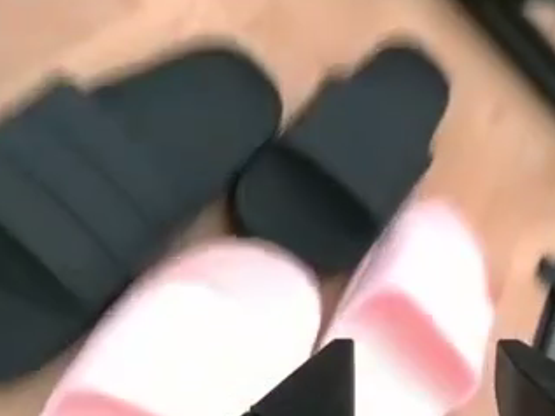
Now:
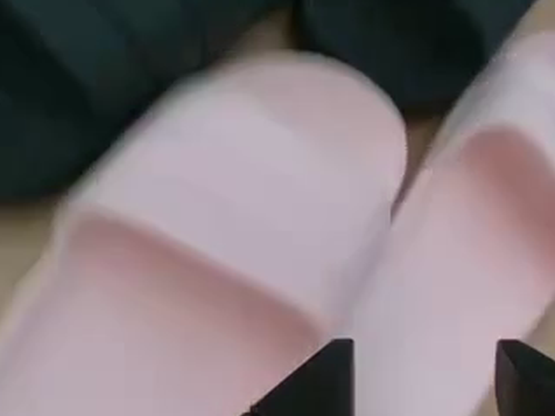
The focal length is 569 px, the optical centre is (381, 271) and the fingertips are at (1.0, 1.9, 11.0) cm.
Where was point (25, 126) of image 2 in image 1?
[22, 319]
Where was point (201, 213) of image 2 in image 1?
[165, 381]
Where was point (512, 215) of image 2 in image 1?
[405, 358]
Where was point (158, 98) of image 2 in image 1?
[128, 287]
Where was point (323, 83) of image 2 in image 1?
[255, 263]
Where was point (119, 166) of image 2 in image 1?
[100, 347]
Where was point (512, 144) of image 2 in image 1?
[400, 303]
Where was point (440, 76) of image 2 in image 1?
[346, 245]
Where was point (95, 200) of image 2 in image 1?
[83, 378]
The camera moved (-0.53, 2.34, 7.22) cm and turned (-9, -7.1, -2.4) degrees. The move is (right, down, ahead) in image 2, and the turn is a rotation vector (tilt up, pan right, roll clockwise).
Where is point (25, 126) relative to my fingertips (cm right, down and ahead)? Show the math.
In image 1: (22, 319)
Lens distortion: small
Corrected for the turn = (22, 319) rotated by (9, 7.1, 2.4) degrees = (114, 216)
Parallax in y = 216 - 126 = 90 px
Pixels from centre = 216 - 271 = -55 px
Depth = (focal length × move down - pixels from centre × move ahead) / parallax = (569 × 2.34 - (-55) × 7.22) / 90 = (1331.46 - (-397.1)) / 90 = 1728.56 / 90 = 19.2 cm
Right of the camera ≈ -12.2 cm
Down from the camera ≈ -5.0 cm
From the fingertips = (right, down, depth) - fingertips = (-12.2, -5.0, 19.2) - (1.0, 1.9, 11.0) = (-13.2, -6.9, 8.2) cm
Between the fingers? no
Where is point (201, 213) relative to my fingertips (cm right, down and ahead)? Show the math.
In image 1: (165, 381)
Lens distortion: small
Corrected for the turn = (165, 381) rotated by (9, 7.1, 2.4) degrees = (243, 281)
Parallax in y = 281 - 213 = 68 px
Pixels from centre = 281 - 271 = 10 px
Depth = (focal length × move down - pixels from centre × move ahead) / parallax = (569 × 2.34 - 10 × 7.22) / 68 = (1331.46 - 72.2) / 68 = 1259.26 / 68 = 18.5 cm
Right of the camera = (x - centre x) × depth / focal length = (201 - 381) × 18.5 / 569 = -5.9 cm
Down from the camera = (y - centre y) × depth / focal length = (213 - 271) × 18.5 / 569 = -1.9 cm
From the fingertips = (right, down, depth) - fingertips = (-5.9, -1.9, 18.5) - (1.0, 1.9, 11.0) = (-6.9, -3.8, 7.5) cm
Between the fingers? no
